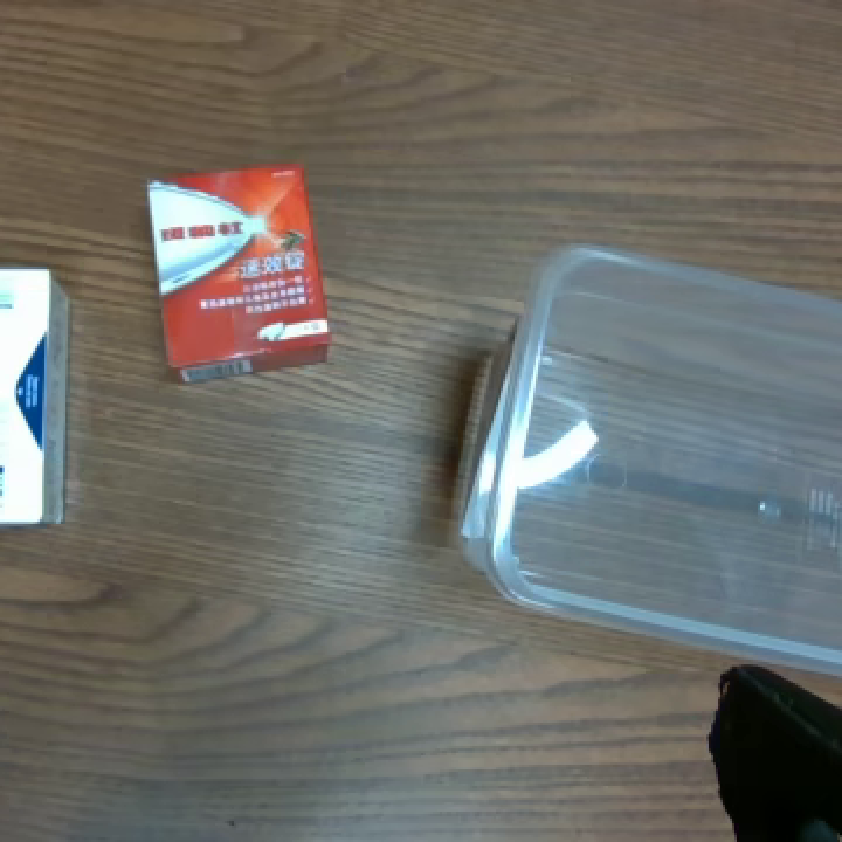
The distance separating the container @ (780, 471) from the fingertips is 35.0 cm.
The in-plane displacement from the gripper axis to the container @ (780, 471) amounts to 21.3 cm to the right and 11.3 cm down.
